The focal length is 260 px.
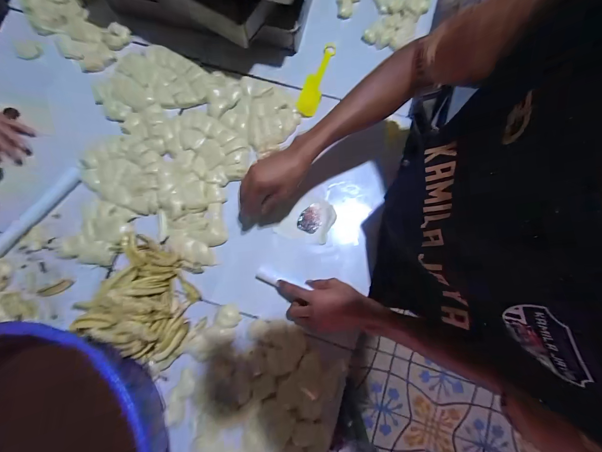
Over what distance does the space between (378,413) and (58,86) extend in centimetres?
167.7

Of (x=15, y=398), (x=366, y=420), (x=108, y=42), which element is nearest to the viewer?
(x=15, y=398)

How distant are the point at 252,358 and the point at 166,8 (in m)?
0.760

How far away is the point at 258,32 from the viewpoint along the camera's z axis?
54.3cm

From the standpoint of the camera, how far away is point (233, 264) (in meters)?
0.505

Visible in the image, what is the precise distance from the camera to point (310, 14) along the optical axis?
1.996 feet

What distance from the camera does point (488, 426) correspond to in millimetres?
1209

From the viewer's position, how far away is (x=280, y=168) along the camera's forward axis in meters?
0.400

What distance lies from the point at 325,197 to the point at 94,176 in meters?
0.489

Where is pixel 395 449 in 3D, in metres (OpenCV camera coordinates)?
(0.446, 1.052, 1.214)

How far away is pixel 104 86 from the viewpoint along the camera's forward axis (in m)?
0.570

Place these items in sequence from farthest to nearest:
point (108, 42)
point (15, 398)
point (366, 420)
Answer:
1. point (366, 420)
2. point (108, 42)
3. point (15, 398)

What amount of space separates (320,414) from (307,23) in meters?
0.815

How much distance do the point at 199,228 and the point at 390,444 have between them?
1382mm

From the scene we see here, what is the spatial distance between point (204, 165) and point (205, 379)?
407 millimetres

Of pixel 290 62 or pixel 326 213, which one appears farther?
pixel 290 62

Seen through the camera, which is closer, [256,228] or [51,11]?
[256,228]

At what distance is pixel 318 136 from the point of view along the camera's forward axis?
16.03 inches

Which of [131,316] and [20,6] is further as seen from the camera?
[20,6]

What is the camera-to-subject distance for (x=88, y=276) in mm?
505

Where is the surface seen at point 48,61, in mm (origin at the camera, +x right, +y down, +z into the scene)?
(-595, -386, 603)

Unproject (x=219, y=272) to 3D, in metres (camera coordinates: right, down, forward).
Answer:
(-0.160, 0.090, 0.502)

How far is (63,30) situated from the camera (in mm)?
609
